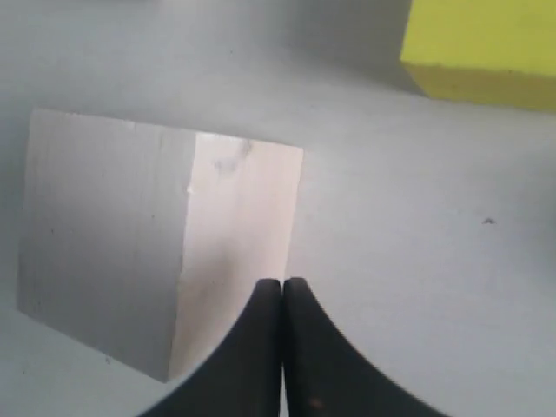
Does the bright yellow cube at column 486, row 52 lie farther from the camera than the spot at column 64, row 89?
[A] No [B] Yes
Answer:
[A]
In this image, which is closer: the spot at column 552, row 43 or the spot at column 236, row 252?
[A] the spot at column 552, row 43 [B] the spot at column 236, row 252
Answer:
[A]
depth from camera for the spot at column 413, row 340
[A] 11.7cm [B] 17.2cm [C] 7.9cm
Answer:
[B]
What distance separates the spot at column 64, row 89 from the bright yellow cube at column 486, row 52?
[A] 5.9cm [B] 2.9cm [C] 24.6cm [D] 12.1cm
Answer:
[C]
